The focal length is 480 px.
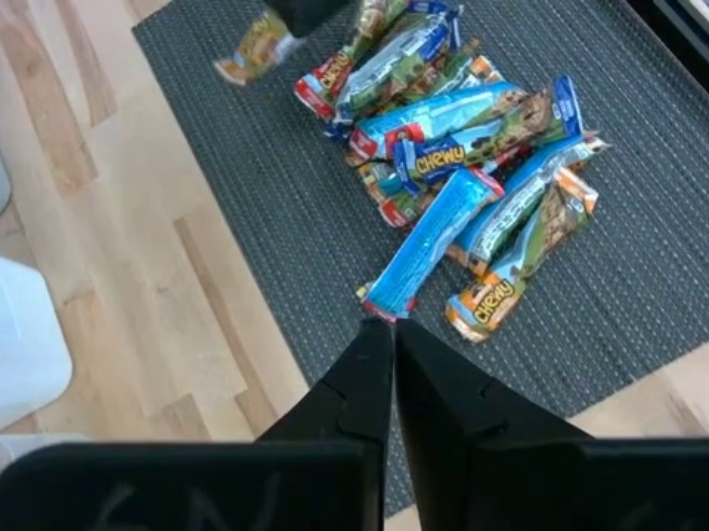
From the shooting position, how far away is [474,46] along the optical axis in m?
0.356

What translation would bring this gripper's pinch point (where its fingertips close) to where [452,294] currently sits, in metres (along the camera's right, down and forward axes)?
(0.061, 0.003, 0.242)

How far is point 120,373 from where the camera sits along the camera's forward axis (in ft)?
1.291

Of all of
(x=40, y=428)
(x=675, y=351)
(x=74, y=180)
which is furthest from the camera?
(x=74, y=180)

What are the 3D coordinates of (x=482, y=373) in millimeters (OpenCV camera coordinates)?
(20, 17, 76)

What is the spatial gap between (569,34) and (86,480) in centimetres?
43.1

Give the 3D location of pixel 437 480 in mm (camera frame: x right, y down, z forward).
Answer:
(12, 31, 70)

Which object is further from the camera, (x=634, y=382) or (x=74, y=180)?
(x=74, y=180)

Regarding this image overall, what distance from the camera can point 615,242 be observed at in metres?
0.336

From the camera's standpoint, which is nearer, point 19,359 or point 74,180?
point 19,359

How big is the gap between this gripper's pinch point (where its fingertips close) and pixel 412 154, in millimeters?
241

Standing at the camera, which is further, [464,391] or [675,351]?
[675,351]

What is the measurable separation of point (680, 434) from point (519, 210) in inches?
6.94

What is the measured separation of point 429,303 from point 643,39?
256 mm

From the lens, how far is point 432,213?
1.075 feet

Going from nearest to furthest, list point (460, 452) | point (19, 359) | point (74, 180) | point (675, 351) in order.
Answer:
point (460, 452)
point (675, 351)
point (19, 359)
point (74, 180)

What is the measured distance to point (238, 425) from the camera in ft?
1.199

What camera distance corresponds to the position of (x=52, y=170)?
447 millimetres

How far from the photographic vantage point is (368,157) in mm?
338

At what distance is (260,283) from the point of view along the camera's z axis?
0.383 m

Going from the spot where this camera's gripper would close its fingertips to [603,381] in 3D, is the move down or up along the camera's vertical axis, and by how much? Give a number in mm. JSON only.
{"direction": "down", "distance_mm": 59}

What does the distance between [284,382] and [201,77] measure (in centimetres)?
28.0

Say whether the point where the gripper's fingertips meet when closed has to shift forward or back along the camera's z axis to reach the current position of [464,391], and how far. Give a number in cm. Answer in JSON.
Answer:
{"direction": "back", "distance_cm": 3.9}

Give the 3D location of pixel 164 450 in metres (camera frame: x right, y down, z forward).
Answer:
(-0.014, 0.014, 0.035)

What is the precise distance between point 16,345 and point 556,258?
0.399m

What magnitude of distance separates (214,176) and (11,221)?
20.8 centimetres

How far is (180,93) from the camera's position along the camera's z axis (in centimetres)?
43.3
